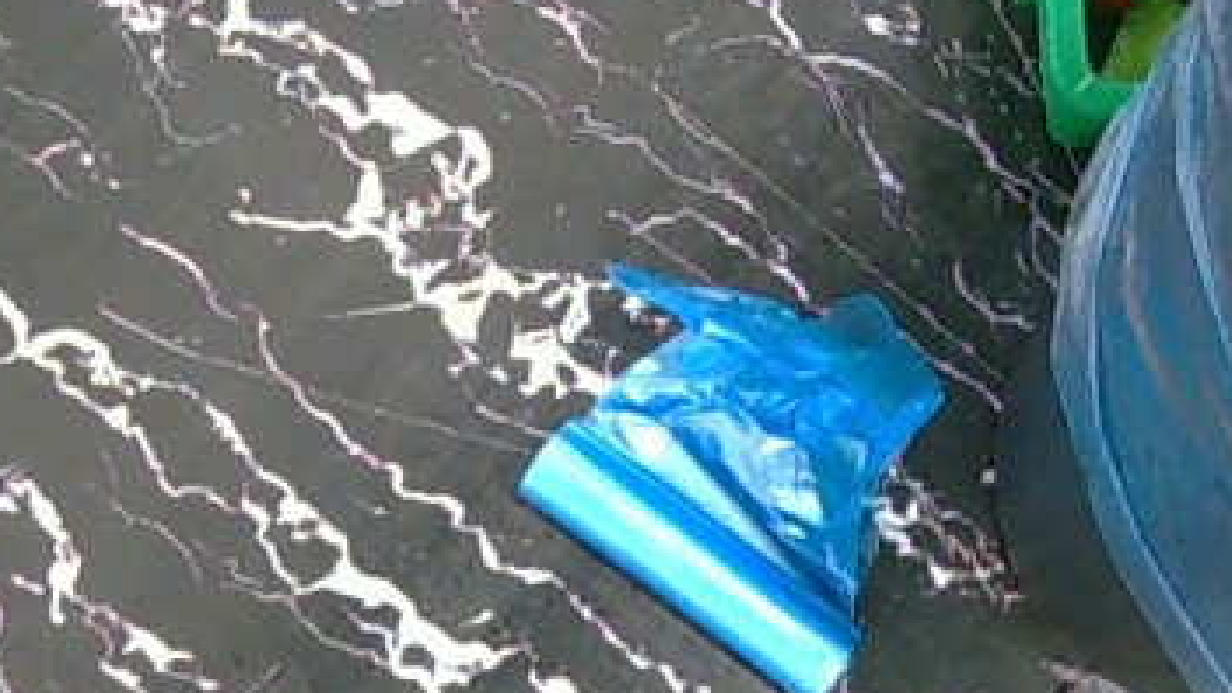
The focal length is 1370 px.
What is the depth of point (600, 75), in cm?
47.5
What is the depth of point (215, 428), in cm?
46.3
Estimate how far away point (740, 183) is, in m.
0.469
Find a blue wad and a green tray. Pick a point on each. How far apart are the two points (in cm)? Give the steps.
Blue wad: at (726, 467), depth ~ 42.9 cm
Green tray: at (1083, 99), depth ~ 40.7 cm
Offset across the image ~ 15.2 cm
Depth offset = 42.9 - 40.7 = 2.2 cm
Total distance = sqrt(offset across the image**2 + depth offset**2) = sqrt(15.2**2 + 2.2**2) = 15.4 cm
